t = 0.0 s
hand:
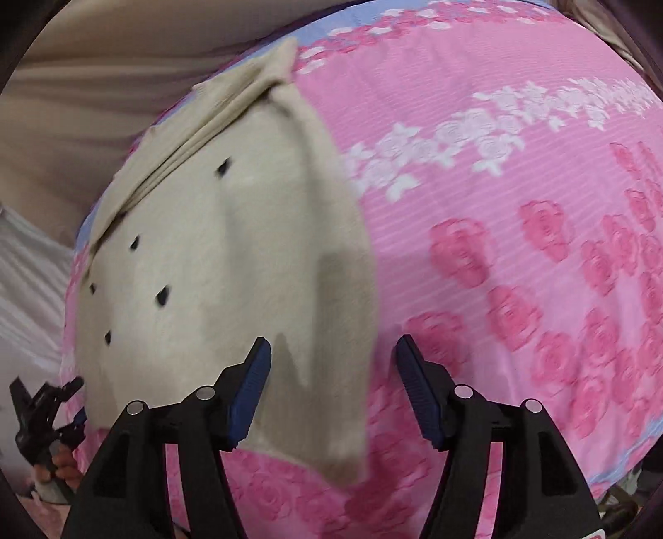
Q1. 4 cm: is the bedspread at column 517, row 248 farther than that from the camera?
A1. Yes.

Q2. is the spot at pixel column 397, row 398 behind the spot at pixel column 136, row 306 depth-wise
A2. No.

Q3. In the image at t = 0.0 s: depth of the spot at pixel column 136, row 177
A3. 31.5 cm.

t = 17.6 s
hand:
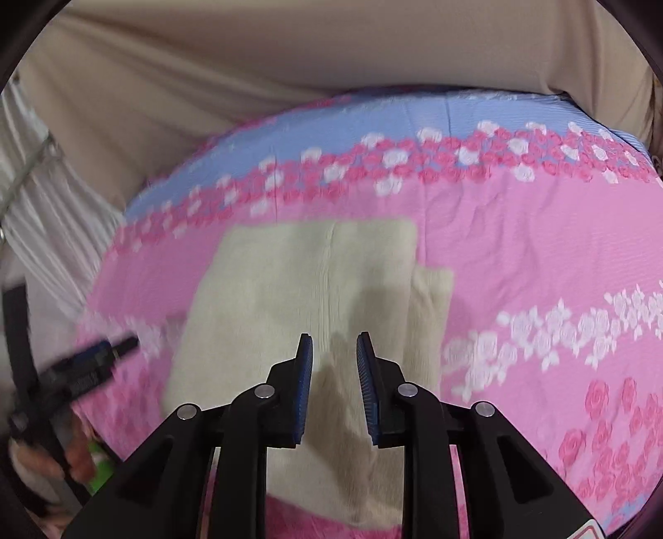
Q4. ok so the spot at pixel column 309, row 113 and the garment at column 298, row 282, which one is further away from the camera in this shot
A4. The spot at pixel column 309, row 113.

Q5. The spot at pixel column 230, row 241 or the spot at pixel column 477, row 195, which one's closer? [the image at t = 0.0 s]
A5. The spot at pixel column 477, row 195.

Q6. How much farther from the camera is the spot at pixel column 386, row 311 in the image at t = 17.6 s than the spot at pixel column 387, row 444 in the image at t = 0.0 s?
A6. 5.4 cm.

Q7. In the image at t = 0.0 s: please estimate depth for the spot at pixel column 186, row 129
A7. 28.6 cm.

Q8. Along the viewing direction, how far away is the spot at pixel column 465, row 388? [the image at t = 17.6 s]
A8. 17.9 cm.

